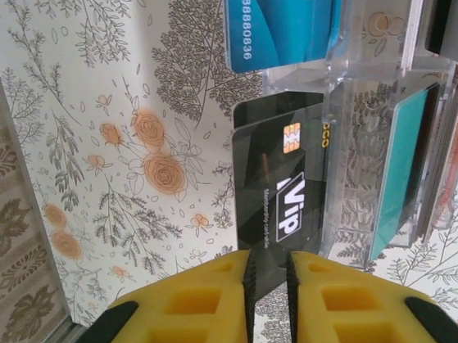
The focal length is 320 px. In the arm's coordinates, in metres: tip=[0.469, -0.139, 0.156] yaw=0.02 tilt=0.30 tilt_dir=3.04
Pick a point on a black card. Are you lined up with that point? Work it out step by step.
Black card: at (278, 173)
Going straight down, the gripper lands at: (301, 191)
Gap right in the image ≈ -0.008 m
Gap up in the image ≈ 0.012 m
Image right, in the arm's axes = (cos(yaw), sin(yaw)) = (cos(0.02), sin(0.02)) = (1.000, 0.020)
Image up, in the arm's axes = (-sin(yaw), cos(yaw)) = (-0.020, 1.000)
Move = gap right × image right + gap up × image up = -0.008 × (1.000, 0.020) + 0.012 × (-0.020, 1.000) = (-0.008, 0.012) m
New position = tip + move = (0.469, -0.139) + (-0.008, 0.012) = (0.461, -0.127) m
Length of the move = √((-0.008)² + 0.012²) = 0.014 m
Lined up (within 0.02 m)? 0.014 < 0.02, so yes
